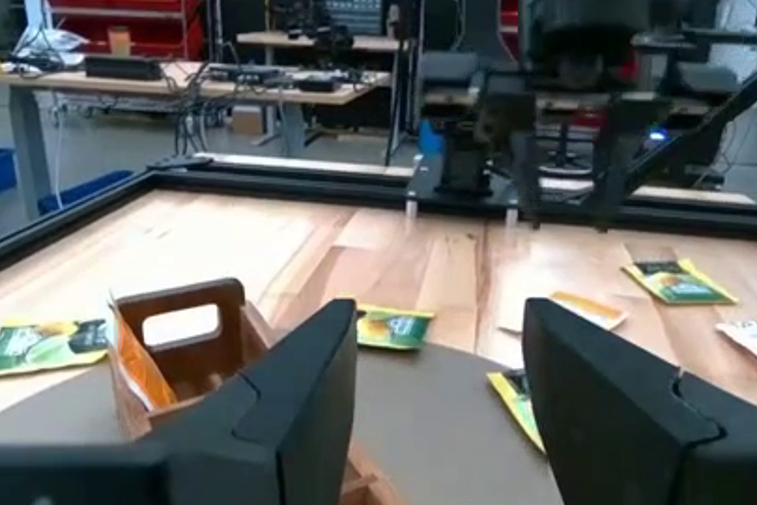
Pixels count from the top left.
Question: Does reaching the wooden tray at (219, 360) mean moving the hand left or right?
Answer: The wooden tray at (219, 360)? left.

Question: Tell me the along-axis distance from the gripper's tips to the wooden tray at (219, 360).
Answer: 198 millimetres from the fingertips.

